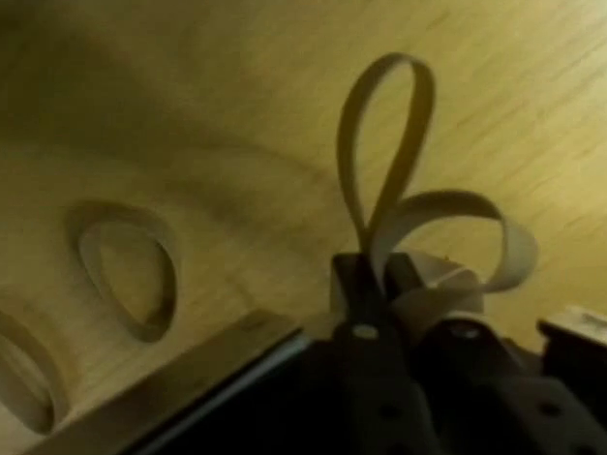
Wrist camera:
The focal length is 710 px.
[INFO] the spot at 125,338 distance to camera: 27.0 cm
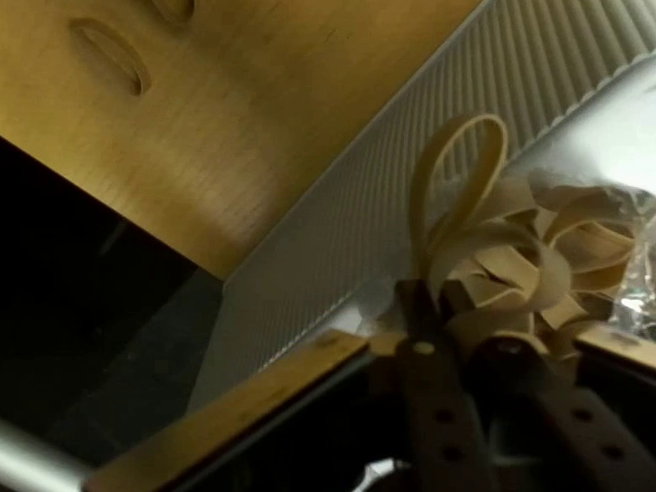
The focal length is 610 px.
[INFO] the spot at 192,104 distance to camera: 41.2 cm
